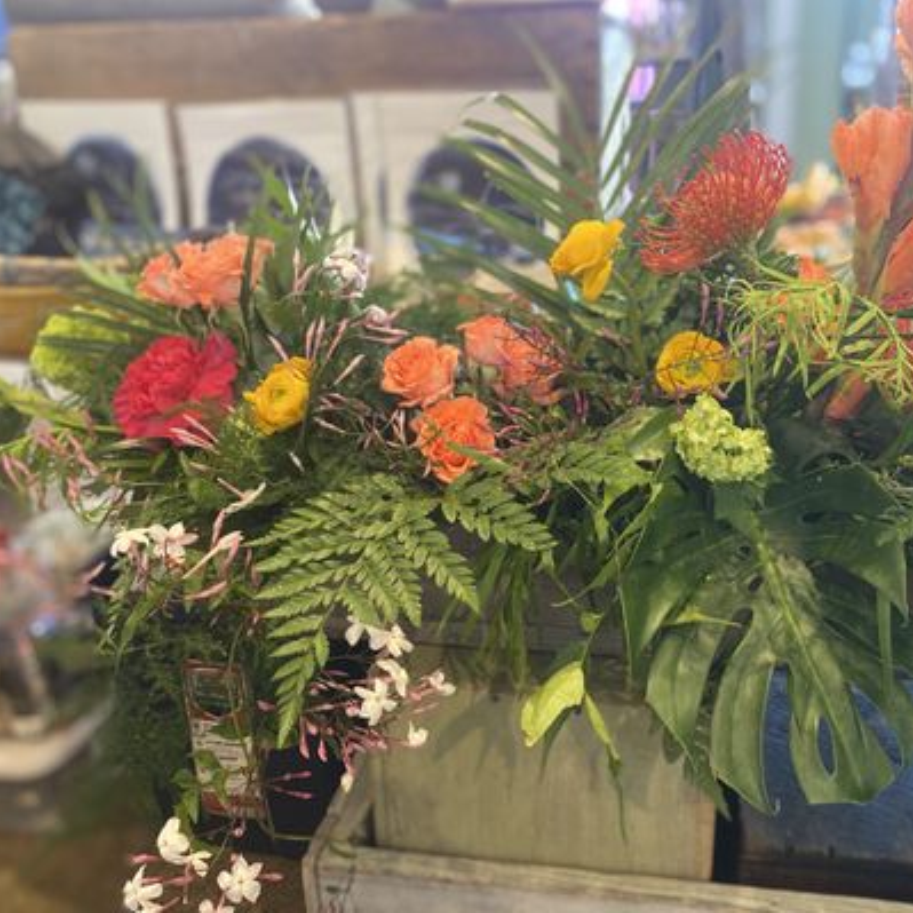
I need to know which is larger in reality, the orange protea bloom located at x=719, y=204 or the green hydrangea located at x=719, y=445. the orange protea bloom
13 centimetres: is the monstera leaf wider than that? yes
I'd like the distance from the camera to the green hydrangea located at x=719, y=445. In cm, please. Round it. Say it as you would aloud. ninety-six centimetres
